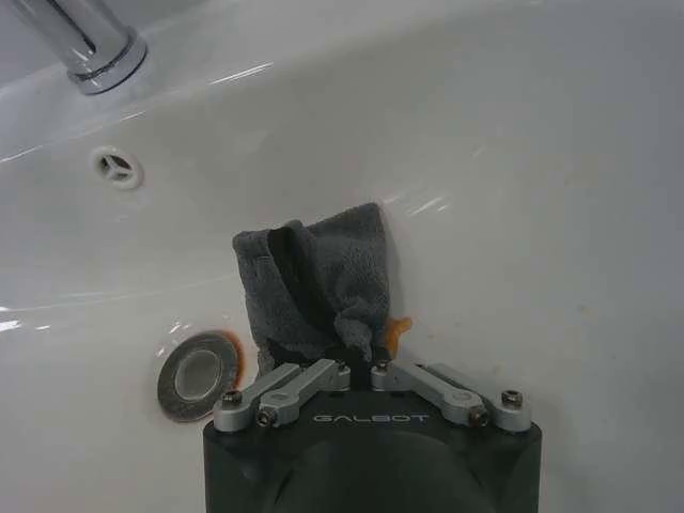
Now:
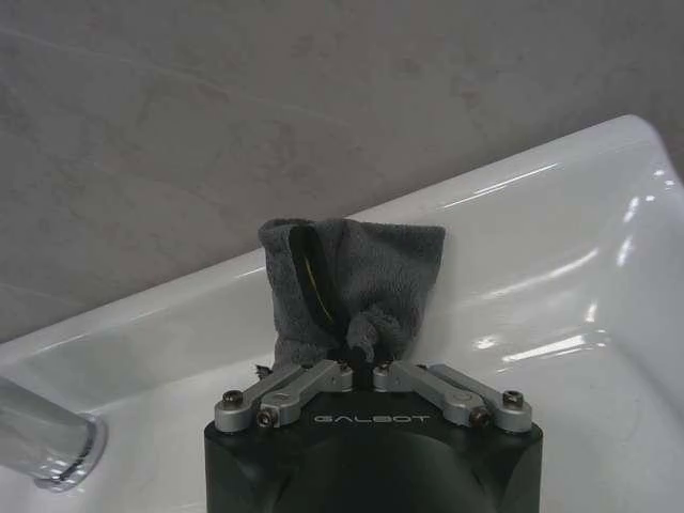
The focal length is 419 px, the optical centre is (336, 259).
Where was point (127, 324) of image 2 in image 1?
out of view
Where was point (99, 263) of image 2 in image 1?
out of view
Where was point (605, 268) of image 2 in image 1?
out of view
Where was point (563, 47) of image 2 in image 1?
out of view
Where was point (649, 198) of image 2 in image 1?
out of view
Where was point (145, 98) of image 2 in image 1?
out of view
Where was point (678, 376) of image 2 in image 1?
out of view
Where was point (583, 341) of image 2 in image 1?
out of view
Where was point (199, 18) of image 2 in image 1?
out of view
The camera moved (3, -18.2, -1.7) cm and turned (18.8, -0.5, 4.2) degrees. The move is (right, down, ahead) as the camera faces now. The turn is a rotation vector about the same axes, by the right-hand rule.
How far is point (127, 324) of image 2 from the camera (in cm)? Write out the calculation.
Match in image 1: out of view, so can't triangulate
Depth by eye ≈ 27.4 cm
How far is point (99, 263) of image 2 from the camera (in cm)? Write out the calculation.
Match in image 1: out of view, so can't triangulate
Depth by eye ≈ 27.0 cm
